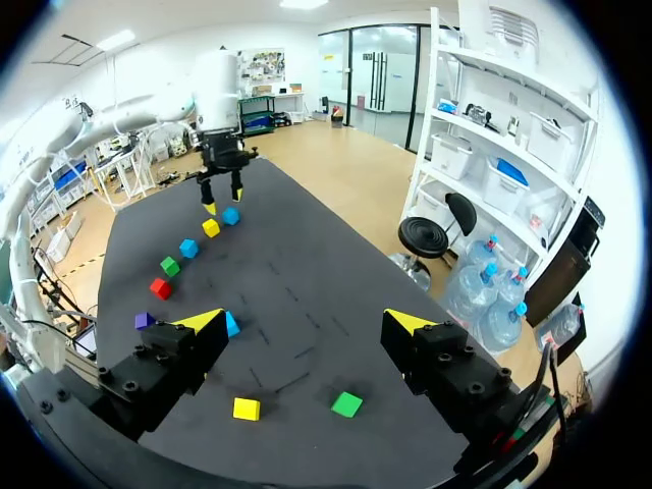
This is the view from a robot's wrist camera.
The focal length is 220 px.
What distance separates the spot at 416,250 from the spot at 295,52 in m?
=> 4.43 m
Looking at this photo, what's the depth of the spot at 295,52 in m?
=> 3.13 m
distance camera the spot at 148,165
In m, please.
=> 2.11 m
Is the spot at 416,250 or is the spot at 382,221 the farther one from the camera?
=> the spot at 382,221
the depth at the spot at 491,239 in m?
=> 0.89 m
What depth does the camera see the spot at 429,160 at in m?
=> 2.79 m
Could you tell me how far apart the spot at 148,165 and the spot at 491,239 really are in m?
=> 3.51 m
